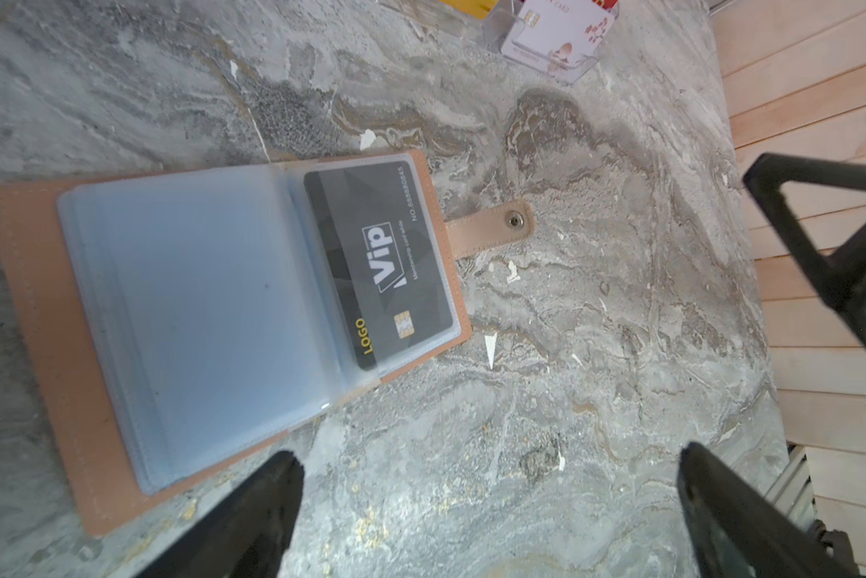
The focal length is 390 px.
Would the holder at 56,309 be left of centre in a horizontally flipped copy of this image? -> no
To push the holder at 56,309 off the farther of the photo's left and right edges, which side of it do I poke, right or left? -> left
